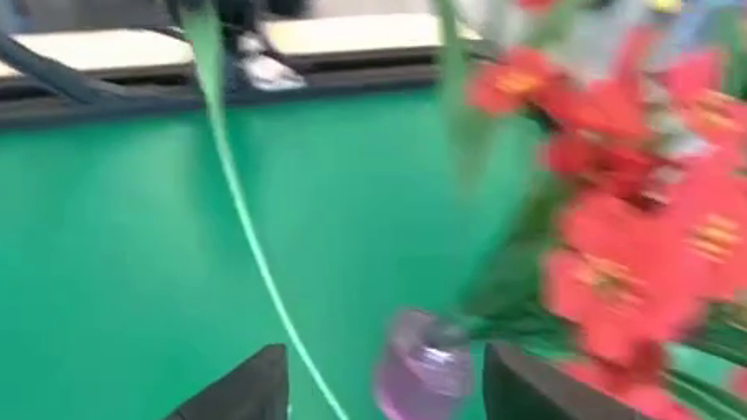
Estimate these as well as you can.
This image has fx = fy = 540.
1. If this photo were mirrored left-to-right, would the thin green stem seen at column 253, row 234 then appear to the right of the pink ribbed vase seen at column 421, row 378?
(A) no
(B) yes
(B) yes
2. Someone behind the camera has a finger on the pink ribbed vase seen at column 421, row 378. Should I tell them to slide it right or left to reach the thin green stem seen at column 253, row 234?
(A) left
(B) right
(A) left
